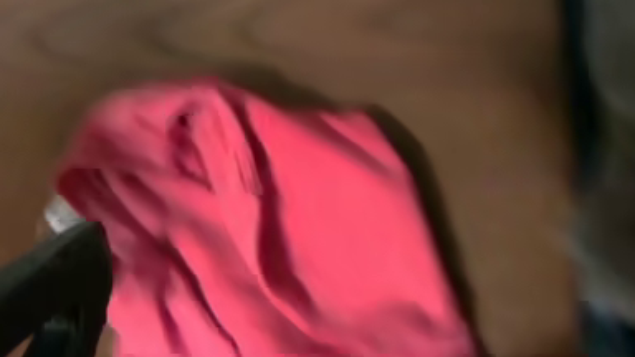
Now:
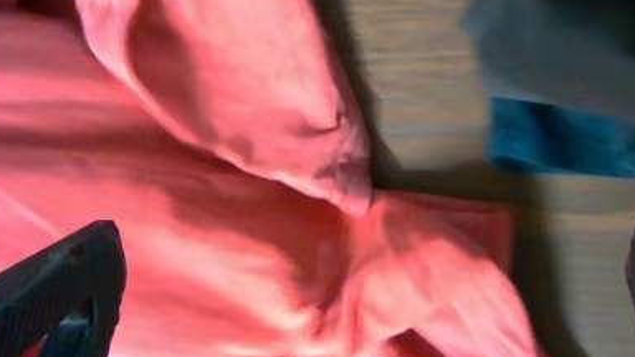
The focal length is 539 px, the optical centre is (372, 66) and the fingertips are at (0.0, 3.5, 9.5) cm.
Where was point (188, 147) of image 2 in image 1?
[307, 336]
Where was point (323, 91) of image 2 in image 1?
[434, 288]
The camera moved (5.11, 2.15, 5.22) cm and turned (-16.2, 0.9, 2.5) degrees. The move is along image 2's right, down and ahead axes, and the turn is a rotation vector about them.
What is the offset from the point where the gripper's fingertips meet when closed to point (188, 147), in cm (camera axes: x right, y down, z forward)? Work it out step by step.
Same point in image 1: (307, 336)
Lens distortion: small
Corrected for the turn = (307, 336) rotated by (16.2, -0.9, -2.5) degrees = (312, 168)
Shift in x = 312 - 188 = 124 px
Pixels from centre = 312 - 372 = -60 px
Depth = (focal length * move right - pixels from centre * move ahead) / shift = (539 * 5.11 - (-60) * 5.22) / 124 = (2754.29 - (-313.2)) / 124 = 3067.49 / 124 = 24.7 cm
Right of the camera = (x - centre x) * depth / focal length = (188 - 372) * 24.7 / 539 = -8.4 cm
Down from the camera = (y - centre y) * depth / focal length = (147 - 66) * 24.7 / 539 = 3.7 cm
Offset = (right, down, depth) - fingertips = (-8.4, 3.7, 24.7) - (0.0, 3.5, 9.5) = (-8.4, 0.2, 15.2) cm
Would the fingertips close on that exact spot? no
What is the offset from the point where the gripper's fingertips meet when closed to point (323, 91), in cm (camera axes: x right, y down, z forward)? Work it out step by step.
Same point in image 1: (434, 288)
Lens distortion: small
Corrected for the turn = (434, 288) rotated by (16.2, -0.9, -2.5) degrees = (427, 122)
Shift in x = 427 - 323 = 104 px
Pixels from centre = 427 - 372 = 55 px
Depth = (focal length * move right - pixels from centre * move ahead) / shift = (539 * 5.11 - 55 * 5.22) / 104 = (2754.29 - 287.1) / 104 = 2467.19 / 104 = 23.7 cm
Right of the camera = (x - centre x) * depth / focal length = (323 - 372) * 23.7 / 539 = -2.2 cm
Down from the camera = (y - centre y) * depth / focal length = (91 - 66) * 23.7 / 539 = 1.1 cm
Offset = (right, down, depth) - fingertips = (-2.2, 1.1, 23.7) - (0.0, 3.5, 9.5) = (-2.2, -2.4, 14.2) cm
Would the fingertips close on that exact spot? no
